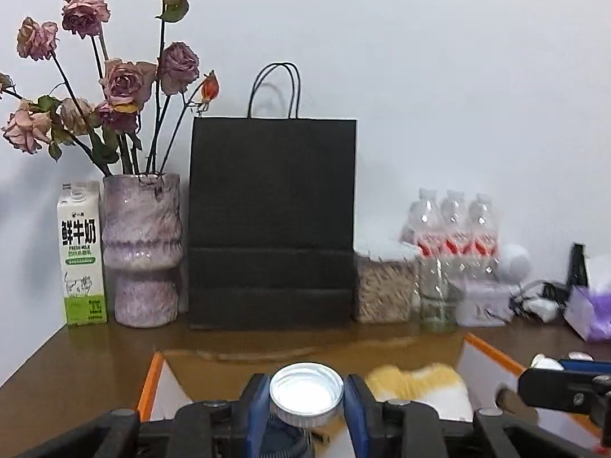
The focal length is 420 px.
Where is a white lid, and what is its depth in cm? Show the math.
Pixel: (307, 393)
Edge pixels: (302, 428), (308, 362)
Size in the image = √((308 − 302)² + (428 − 362)²) = 66 px
Physical size ≈ 2.5 cm
Depth = focal length × physical size / size in the image = 420 × 2.5 / 66 = 15.9 cm
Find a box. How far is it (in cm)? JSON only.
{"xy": [492, 364], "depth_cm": 40.3}
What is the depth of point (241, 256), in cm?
64.8
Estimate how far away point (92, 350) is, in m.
0.549
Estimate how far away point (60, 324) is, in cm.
74.2
